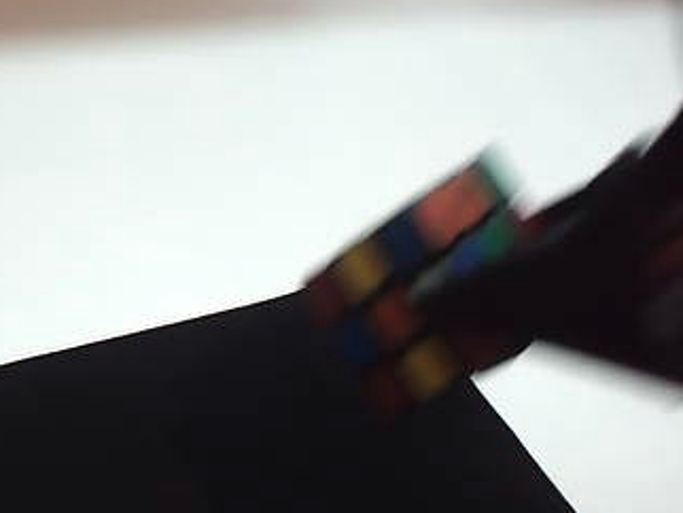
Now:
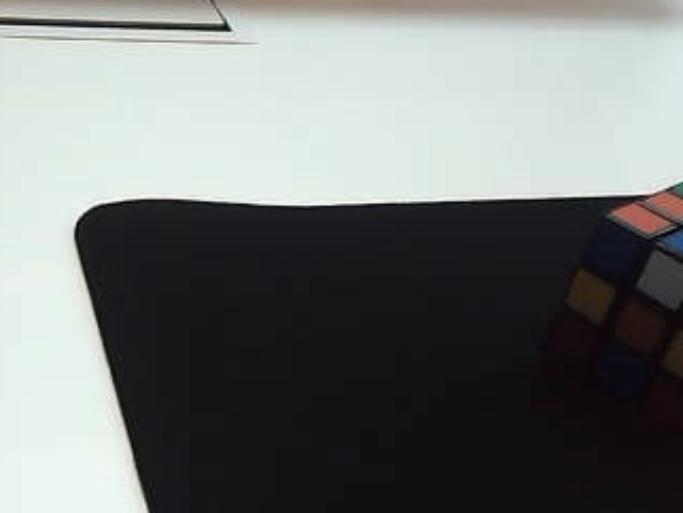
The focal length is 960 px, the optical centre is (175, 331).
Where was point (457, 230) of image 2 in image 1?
[96, 381]
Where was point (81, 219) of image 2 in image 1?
out of view
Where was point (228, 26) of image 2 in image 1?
out of view
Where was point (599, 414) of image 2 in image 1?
out of view
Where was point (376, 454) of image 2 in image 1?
out of view
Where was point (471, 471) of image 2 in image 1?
out of view
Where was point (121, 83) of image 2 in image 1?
out of view
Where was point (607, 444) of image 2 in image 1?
out of view
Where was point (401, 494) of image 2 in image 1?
out of view
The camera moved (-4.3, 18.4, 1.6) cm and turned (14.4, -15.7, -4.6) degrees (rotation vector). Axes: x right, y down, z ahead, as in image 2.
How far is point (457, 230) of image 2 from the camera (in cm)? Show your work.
Same point in image 1: (96, 381)
Lens distortion: small
With the camera's turn undone = (96, 381) rotated by (-14.4, 15.7, 4.6) degrees = (351, 640)
Parallax in y = 640 - 230 = 410 px
Pixels from centre = 640 - 331 = 309 px
Depth = (focal length * move down - pixels from centre * move ahead) / parallax = (960 * 18.4 - 309 * 1.6) / 410 = (17664 - 494.4) / 410 = 17169.6 / 410 = 41.9 cm
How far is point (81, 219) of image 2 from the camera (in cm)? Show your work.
Same point in image 1: out of view, so can't triangulate
Depth by eye: about 39.6 cm
